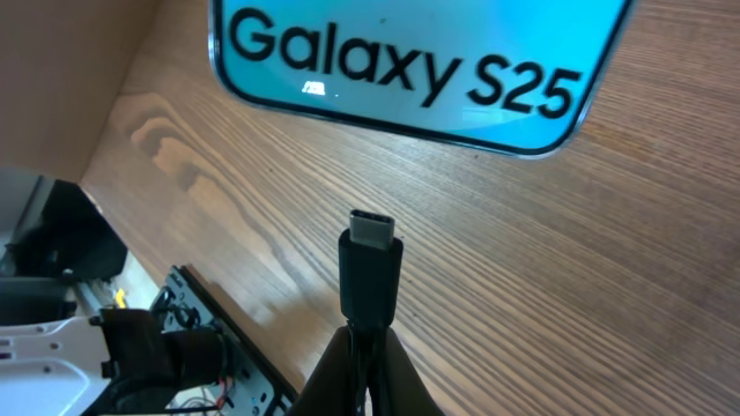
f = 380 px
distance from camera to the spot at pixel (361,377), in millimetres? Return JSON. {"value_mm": 84}
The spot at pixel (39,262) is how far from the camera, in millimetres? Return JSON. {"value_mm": 1826}
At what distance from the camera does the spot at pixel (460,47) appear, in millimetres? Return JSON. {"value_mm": 64}
